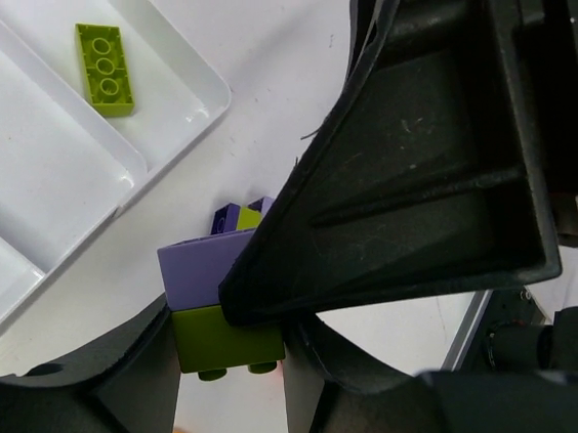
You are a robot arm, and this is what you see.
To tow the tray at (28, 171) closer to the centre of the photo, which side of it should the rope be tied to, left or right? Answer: Right
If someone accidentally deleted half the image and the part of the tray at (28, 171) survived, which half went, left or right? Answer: Right
